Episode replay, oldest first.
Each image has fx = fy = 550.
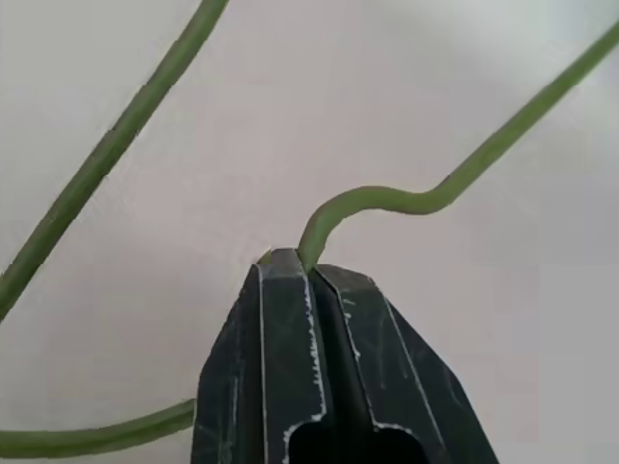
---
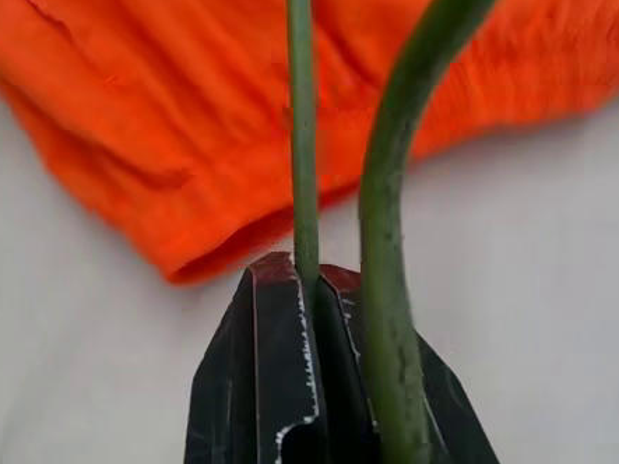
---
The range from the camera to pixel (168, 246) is seventeen centimetres.
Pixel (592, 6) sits twenty-two centimetres from the camera.
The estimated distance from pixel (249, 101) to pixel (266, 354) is fourteen centimetres.
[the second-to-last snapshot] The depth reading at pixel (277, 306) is seven centimetres.
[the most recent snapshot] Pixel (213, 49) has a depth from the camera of nineteen centimetres.
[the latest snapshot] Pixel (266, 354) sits six centimetres from the camera.
